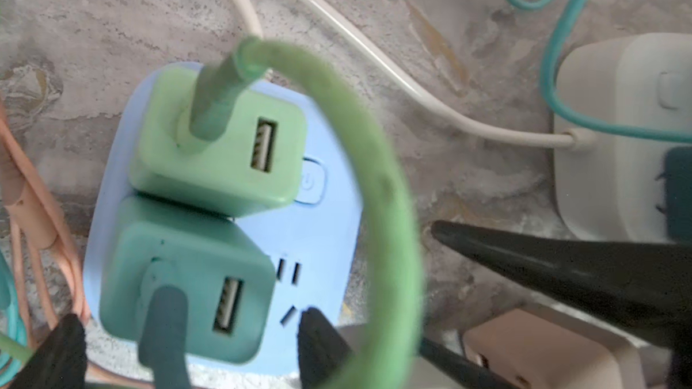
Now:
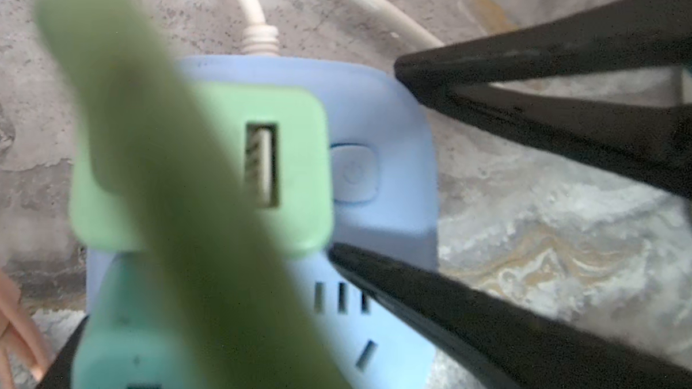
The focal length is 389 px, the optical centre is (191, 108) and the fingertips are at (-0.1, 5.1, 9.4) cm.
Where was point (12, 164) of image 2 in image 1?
[59, 113]
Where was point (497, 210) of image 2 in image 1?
[425, 183]
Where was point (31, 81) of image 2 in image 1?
[80, 47]
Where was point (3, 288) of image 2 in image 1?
[54, 209]
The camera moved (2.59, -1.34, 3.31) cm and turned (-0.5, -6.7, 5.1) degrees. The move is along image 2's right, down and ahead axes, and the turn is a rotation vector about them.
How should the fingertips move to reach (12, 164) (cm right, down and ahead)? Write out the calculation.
Same point in image 1: (59, 113)
Lens distortion: small
With the camera's turn undone = (59, 113) rotated by (0.5, 6.7, -5.1) degrees = (109, 119)
Parallax in x = 109 - 12 = 97 px
Pixels from centre = 109 - 191 = -82 px
Depth = (focal length · move right - pixels from centre · move ahead) / parallax = (389 · 2.59 - (-82) · 3.31) / 97 = (1007.51 - (-271.42)) / 97 = 1278.93 / 97 = 13.2 cm
Right of the camera = (x - centre x) · depth / focal length = (12 - 191) · 13.2 / 389 = -6.1 cm
Down from the camera = (y - centre y) · depth / focal length = (164 - 108) · 13.2 / 389 = 1.9 cm
Offset = (right, down, depth) - fingertips = (-6.1, 1.9, 13.2) - (-0.1, 5.1, 9.4) = (-6.0, -3.2, 3.8) cm
Between the fingers? no
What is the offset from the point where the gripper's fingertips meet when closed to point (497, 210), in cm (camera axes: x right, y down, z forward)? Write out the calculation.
Same point in image 1: (425, 183)
Lens distortion: small
With the camera's turn undone = (425, 183) rotated by (0.5, 6.7, -5.1) degrees = (498, 161)
Parallax in y = 161 - 210 = -49 px
Pixels from centre = 161 - 108 = 53 px
Depth = (focal length · move down - pixels from centre · move ahead) / parallax = (389 · (-1.34) - 53 · 3.31) / (-49) = (-521.26 - 175.43) / (-49) = -696.69 / (-49) = 14.2 cm
Right of the camera ≈ 11.2 cm
Down from the camera ≈ 3.5 cm
Offset = (right, down, depth) - fingertips = (11.2, 3.5, 14.2) - (-0.1, 5.1, 9.4) = (11.3, -1.6, 4.8) cm
Between the fingers? no
